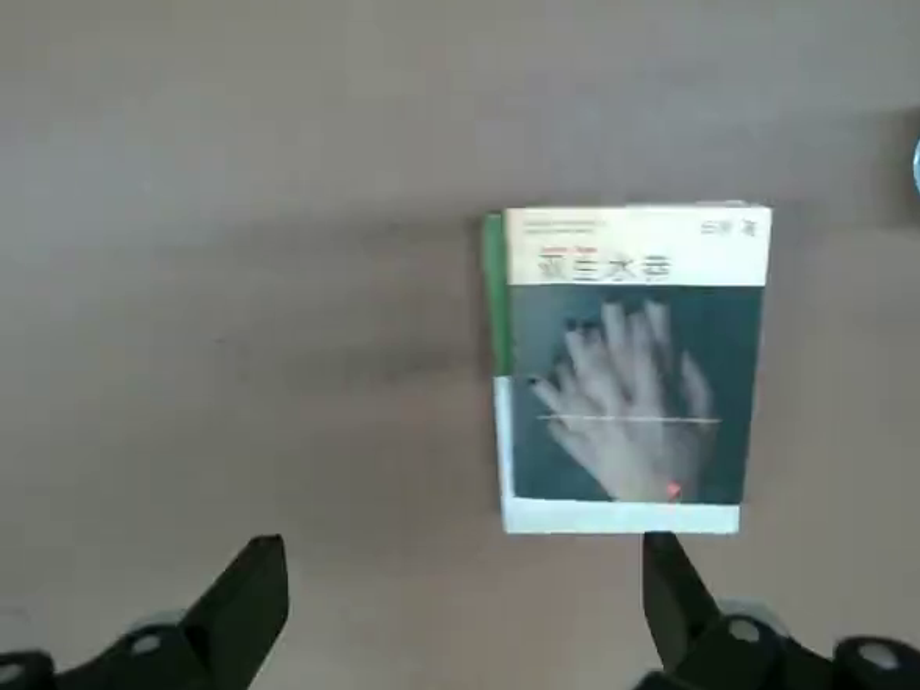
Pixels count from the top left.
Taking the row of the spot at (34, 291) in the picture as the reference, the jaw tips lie below it.
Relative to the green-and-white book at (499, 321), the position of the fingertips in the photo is lower.
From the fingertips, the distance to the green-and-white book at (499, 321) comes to 27.9 cm.
